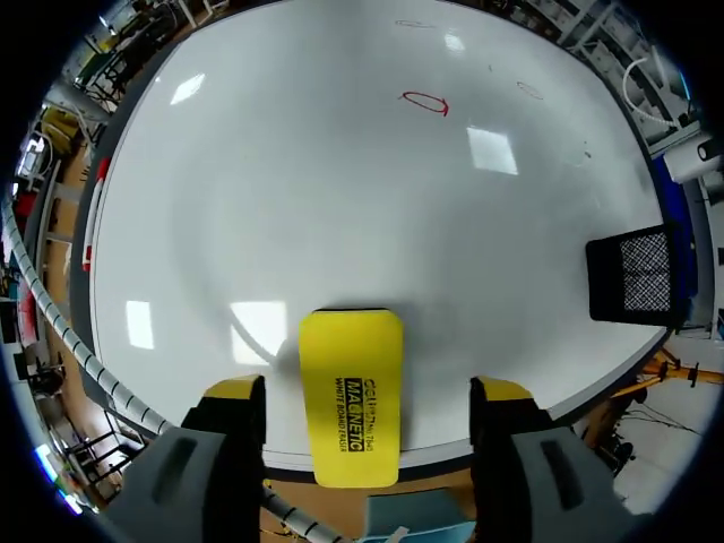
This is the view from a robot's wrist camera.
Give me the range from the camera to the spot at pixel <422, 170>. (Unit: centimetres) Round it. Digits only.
14

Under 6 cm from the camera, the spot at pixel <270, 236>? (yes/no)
No

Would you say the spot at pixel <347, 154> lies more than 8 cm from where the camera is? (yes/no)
Yes

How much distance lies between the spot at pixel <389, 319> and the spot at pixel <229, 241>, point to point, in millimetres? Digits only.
110

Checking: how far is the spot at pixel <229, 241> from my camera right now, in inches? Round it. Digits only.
5

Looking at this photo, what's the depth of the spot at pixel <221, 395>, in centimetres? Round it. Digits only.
7

